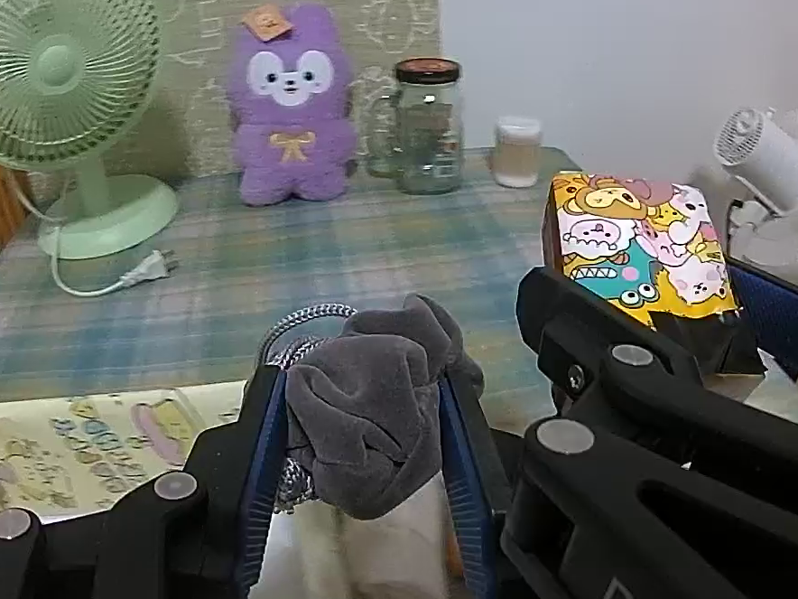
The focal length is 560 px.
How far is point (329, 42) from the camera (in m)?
0.59
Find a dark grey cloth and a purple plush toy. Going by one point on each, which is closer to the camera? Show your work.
Dark grey cloth: pixel (363, 391), depth ≈ 10.3 cm
Purple plush toy: pixel (288, 81), depth ≈ 57.1 cm
Depths: 10.3 < 57.1
Closer to the camera: dark grey cloth
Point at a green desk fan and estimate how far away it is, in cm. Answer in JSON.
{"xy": [47, 57], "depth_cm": 39.0}
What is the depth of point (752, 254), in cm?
66.9
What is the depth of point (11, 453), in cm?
23.1
